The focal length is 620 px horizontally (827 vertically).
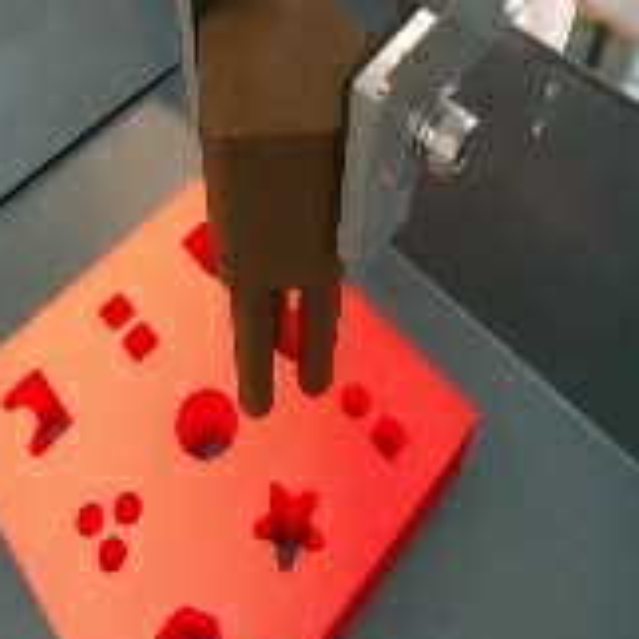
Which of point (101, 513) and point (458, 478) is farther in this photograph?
point (458, 478)

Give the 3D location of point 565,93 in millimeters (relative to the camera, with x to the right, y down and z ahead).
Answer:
(137, -96, 357)

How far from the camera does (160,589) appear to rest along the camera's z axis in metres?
0.314

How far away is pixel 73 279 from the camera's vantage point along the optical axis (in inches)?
18.12

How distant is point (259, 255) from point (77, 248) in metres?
0.376

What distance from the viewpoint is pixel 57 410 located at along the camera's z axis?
1.264 ft

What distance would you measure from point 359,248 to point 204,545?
227 millimetres

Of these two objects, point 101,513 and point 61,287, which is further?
point 61,287

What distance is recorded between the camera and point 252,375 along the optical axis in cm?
18.5

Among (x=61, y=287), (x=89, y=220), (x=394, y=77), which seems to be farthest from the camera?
(x=89, y=220)

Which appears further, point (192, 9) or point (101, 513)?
point (101, 513)

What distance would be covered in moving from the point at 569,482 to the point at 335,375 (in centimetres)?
16.2

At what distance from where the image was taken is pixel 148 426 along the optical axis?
0.355 meters

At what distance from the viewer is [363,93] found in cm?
11.1

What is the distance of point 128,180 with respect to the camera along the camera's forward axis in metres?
0.511

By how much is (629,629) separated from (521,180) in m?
0.205

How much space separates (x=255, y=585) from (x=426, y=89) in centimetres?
25.2

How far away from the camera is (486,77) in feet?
1.260

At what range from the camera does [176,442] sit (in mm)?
352

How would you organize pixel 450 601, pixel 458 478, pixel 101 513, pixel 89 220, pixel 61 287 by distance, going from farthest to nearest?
pixel 89 220 > pixel 61 287 > pixel 458 478 > pixel 450 601 > pixel 101 513

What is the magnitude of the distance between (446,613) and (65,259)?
0.331m

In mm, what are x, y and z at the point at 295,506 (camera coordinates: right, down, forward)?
(-14, 77, 346)

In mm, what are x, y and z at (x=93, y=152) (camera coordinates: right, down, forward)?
(-198, -110, 523)
